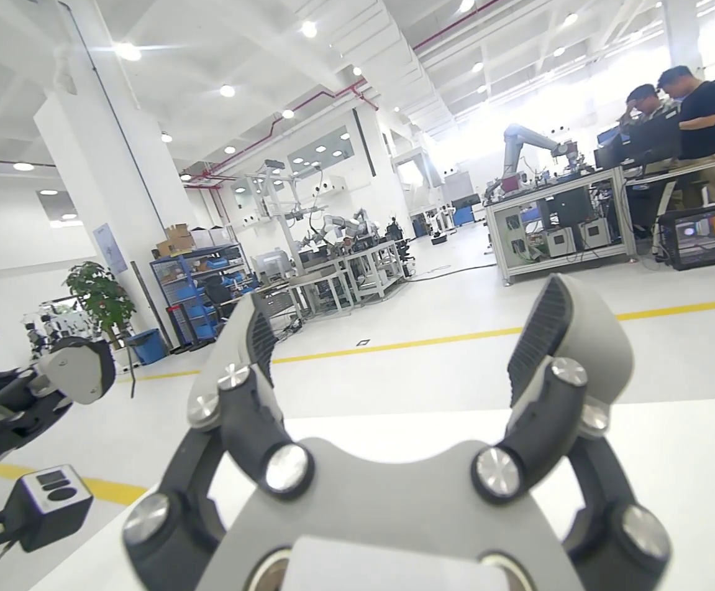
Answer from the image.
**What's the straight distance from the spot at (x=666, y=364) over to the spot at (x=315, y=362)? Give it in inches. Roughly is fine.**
99 in

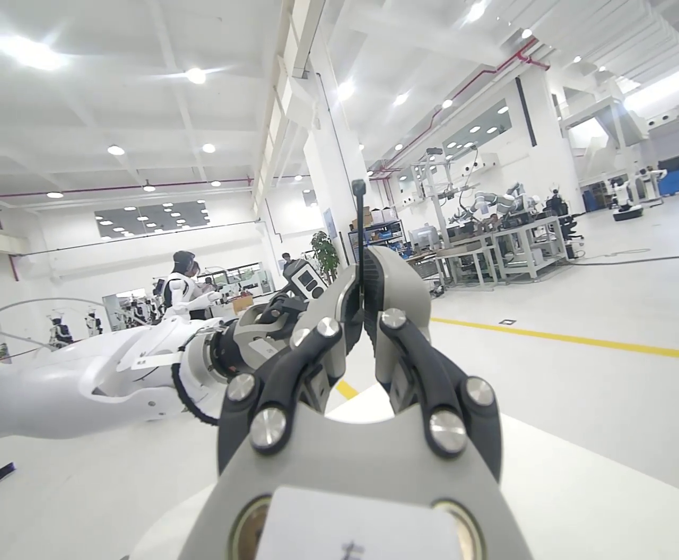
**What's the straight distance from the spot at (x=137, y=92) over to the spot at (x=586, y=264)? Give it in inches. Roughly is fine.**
354 in

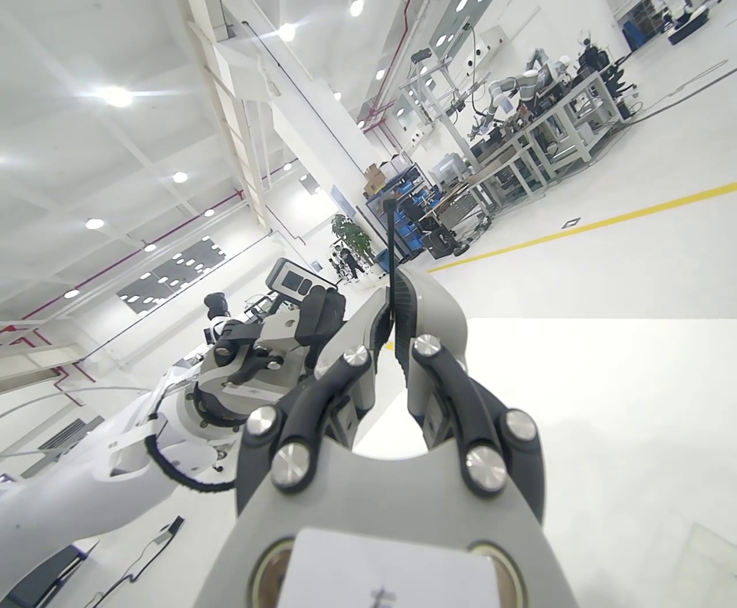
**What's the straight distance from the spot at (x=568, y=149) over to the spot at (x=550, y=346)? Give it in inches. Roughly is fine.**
151 in

